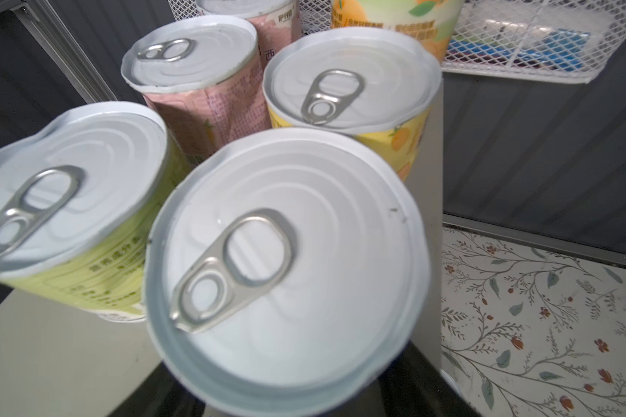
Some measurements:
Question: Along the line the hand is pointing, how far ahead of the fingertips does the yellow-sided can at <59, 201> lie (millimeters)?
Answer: 12 millimeters

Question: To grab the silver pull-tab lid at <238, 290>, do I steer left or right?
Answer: left

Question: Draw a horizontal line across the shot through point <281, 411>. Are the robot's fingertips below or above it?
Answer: above

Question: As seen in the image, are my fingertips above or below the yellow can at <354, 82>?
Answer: below

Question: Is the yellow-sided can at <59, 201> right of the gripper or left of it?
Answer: left

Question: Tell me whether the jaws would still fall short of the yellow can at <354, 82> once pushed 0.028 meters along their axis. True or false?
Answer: true

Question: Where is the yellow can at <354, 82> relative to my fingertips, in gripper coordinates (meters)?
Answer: right: 0.026 meters, then up: 0.079 meters, then forward: 0.051 meters

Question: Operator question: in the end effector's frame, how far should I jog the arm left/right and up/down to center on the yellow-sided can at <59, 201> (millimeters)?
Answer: left: 78 millimeters, then up: 47 millimeters

